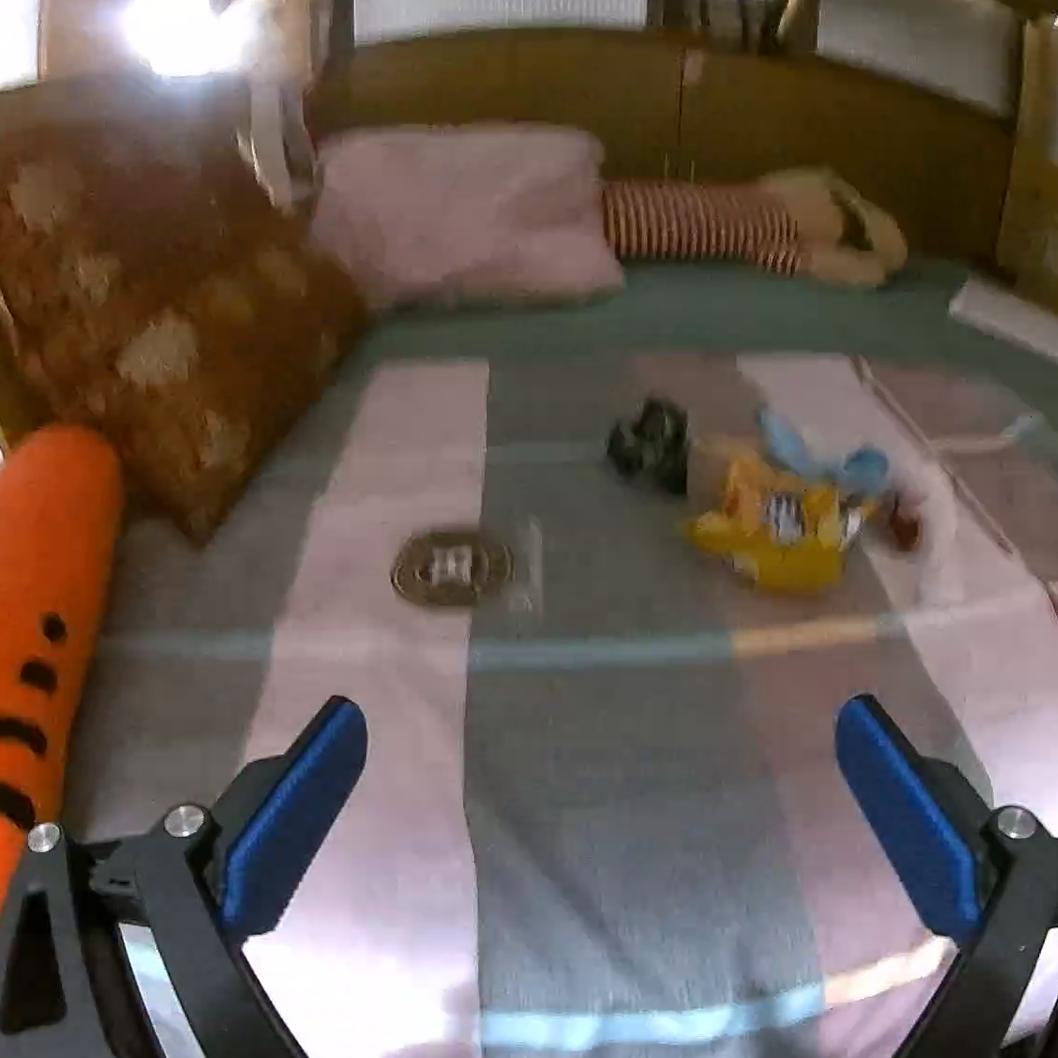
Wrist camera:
If a horizontal line sweeps up the photo from its bottom edge, which would it touch first, the round dark packet near <454, 567> or the striped plush toy? the round dark packet
Splitting the image with a vertical line between the black wrapper near <648, 443> and the round dark packet near <454, 567>, is the black wrapper near <648, 443> in the right or left part? right
Which way, right or left in the camera's view, would the blue wrapper near <865, 471> move if kicked on the side turned toward the black wrapper near <648, 443>? right
A gripper sweeps horizontally across the image from the right edge to the left edge. Which does it pass first, the striped plush toy or the round dark packet near <454, 567>? the striped plush toy
Would the horizontal pixel coordinate of the centre be larger than that of the blue wrapper near <865, 471>? no
Which way should the striped plush toy slide to reach the farther side edge of the photo, right or left? left
